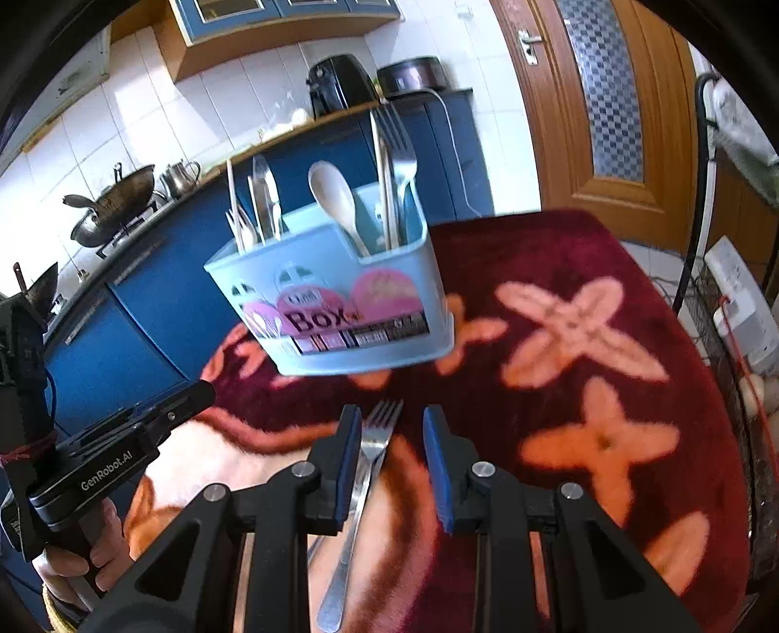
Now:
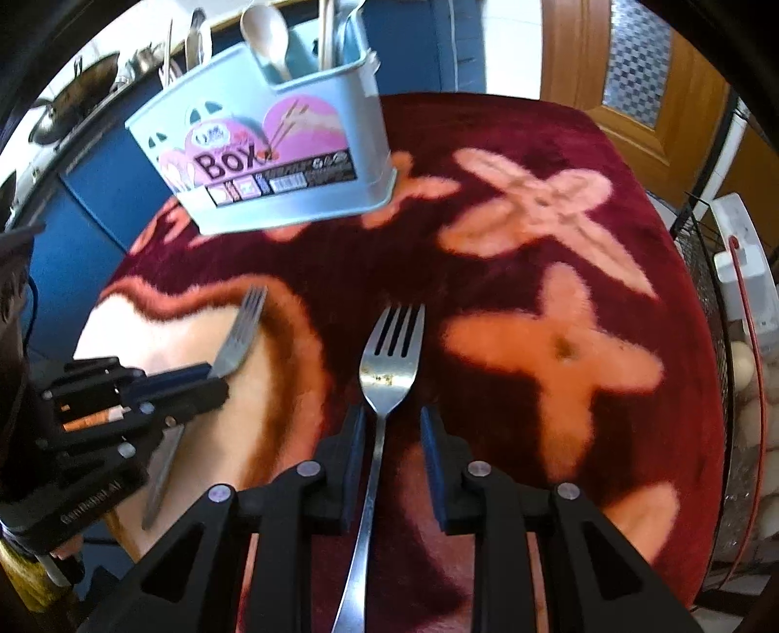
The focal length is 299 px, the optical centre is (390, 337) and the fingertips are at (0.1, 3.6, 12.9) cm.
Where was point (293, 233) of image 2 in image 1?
[380, 381]
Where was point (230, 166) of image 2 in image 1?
[318, 323]
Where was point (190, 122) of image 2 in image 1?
[279, 281]
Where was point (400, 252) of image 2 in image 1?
[475, 394]
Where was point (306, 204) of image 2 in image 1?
[387, 354]
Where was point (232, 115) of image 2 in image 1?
[323, 282]
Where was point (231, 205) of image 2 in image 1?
[316, 354]
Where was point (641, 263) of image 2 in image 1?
[654, 353]
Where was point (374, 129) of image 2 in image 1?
[438, 288]
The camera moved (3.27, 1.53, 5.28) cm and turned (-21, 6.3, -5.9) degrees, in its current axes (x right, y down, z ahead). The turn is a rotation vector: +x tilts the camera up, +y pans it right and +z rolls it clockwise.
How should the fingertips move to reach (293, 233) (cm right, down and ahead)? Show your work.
Match in image 1: (380, 381)
Lens distortion: too large to triangulate
Estimated depth: about 19.2 cm
Right of the camera: about -6.8 cm
Down from the camera: about -7.3 cm
From the fingertips = (right, down, depth) - fingertips = (-6.8, -7.3, 19.2) - (0.1, 3.6, 12.9) = (-6.9, -10.9, 6.3) cm
Would the fingertips close on that exact spot? no
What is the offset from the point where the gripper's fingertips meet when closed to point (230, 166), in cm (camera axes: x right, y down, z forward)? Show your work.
Match in image 1: (318, 323)
Lens distortion: too large to triangulate
Estimated depth: about 15.9 cm
Right of the camera: about -11.1 cm
Down from the camera: about -11.8 cm
From the fingertips = (right, down, depth) - fingertips = (-11.1, -11.8, 15.9) - (0.1, 3.6, 12.9) = (-11.2, -15.4, 3.0) cm
Would the fingertips close on that exact spot? no
